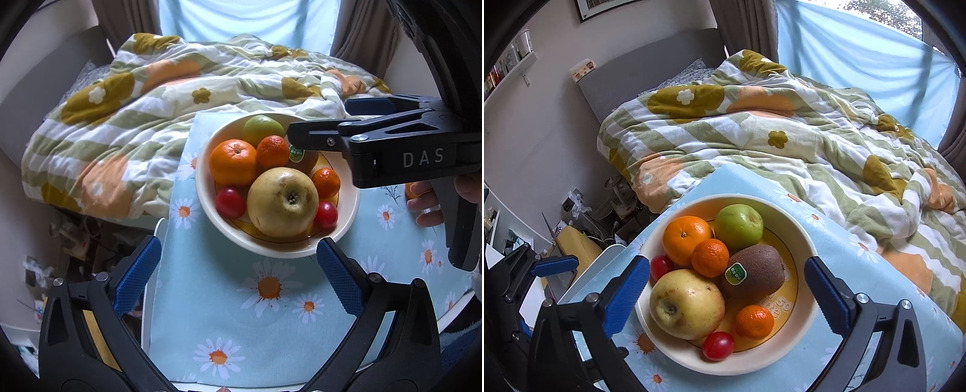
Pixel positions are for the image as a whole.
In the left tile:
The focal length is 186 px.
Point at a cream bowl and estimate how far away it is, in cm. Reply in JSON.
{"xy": [349, 211], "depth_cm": 18.4}
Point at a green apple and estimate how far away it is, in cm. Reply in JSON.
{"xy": [261, 128], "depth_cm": 21.6}
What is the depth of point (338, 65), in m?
0.858
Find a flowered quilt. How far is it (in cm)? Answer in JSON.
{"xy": [145, 126], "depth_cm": 55.2}
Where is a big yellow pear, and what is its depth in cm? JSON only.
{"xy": [283, 201], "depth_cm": 15.4}
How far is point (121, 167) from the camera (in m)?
0.474
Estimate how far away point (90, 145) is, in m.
0.473
